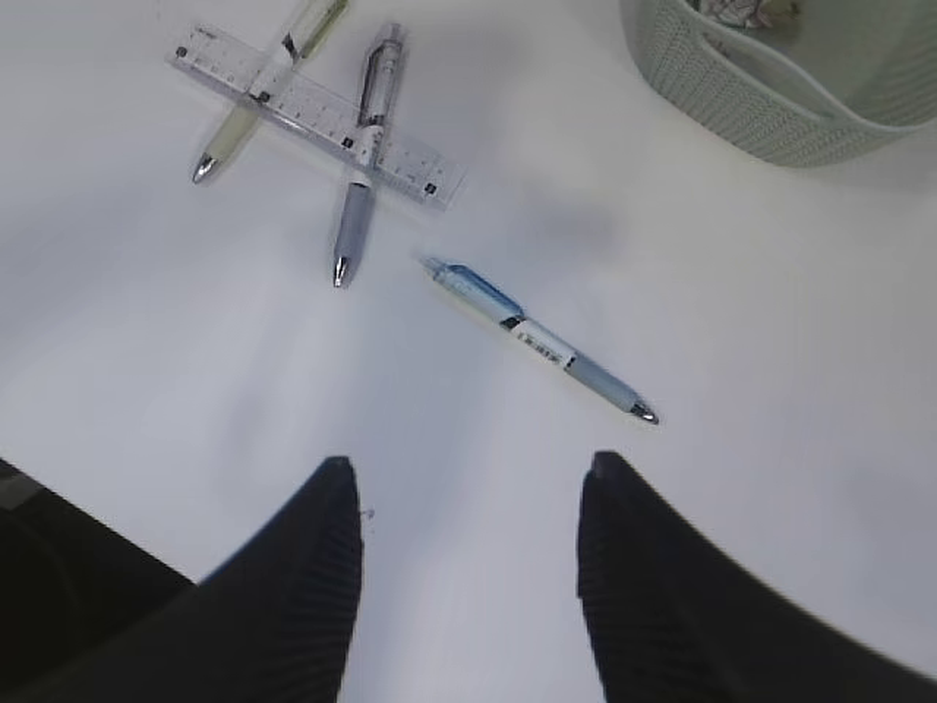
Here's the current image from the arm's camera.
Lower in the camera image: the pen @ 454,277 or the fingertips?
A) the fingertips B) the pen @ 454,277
A
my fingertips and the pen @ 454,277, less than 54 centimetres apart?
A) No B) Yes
B
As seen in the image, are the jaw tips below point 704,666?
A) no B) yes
A
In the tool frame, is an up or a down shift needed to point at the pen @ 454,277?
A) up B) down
B
